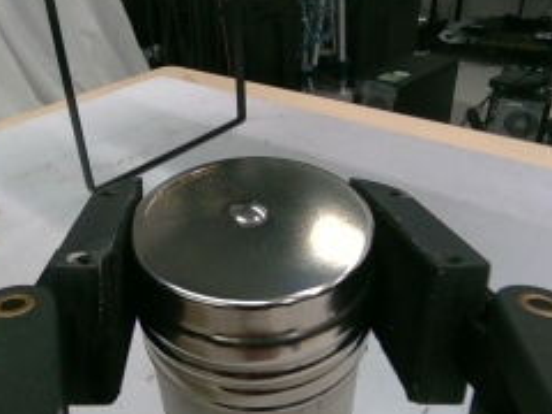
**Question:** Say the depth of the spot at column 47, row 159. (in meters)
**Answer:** 0.471

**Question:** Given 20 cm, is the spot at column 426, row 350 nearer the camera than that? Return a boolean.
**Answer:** True

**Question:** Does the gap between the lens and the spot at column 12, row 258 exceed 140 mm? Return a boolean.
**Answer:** True

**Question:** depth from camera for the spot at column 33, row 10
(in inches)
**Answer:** 66.1

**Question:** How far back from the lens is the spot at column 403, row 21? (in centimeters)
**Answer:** 242.7

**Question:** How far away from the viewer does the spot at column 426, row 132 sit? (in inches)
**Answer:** 21.5

